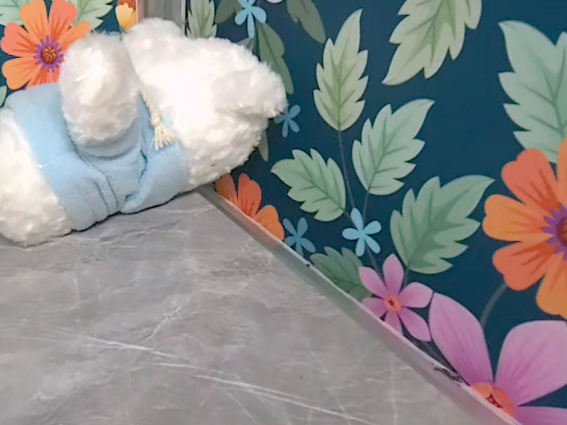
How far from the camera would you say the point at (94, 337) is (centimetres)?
30.5 cm.
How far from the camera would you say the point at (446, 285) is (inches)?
15.1 in.
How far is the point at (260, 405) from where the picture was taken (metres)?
0.289 m.
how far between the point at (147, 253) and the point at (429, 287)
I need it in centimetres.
17.9 cm.
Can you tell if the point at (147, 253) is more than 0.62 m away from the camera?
No.
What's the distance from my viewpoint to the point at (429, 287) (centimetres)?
39.2 cm.
